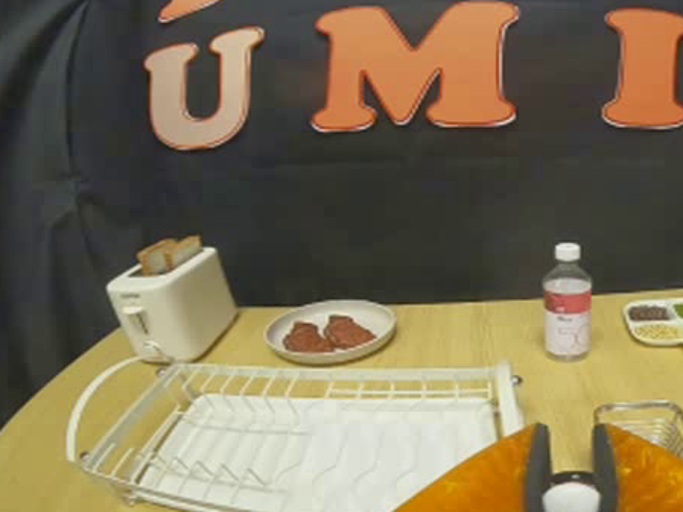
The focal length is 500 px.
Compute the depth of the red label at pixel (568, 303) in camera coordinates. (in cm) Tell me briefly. Close to 55 cm.
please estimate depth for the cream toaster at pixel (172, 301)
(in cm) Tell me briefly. Estimated at 70 cm.
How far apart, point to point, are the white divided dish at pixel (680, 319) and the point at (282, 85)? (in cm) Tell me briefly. Close to 82 cm.
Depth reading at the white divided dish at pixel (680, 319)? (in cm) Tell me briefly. About 61 cm from the camera.
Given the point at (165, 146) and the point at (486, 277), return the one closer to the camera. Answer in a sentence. That would be the point at (486, 277).
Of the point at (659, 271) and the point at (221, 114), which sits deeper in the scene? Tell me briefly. The point at (221, 114).
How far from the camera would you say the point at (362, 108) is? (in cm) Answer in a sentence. It's 84 cm away.
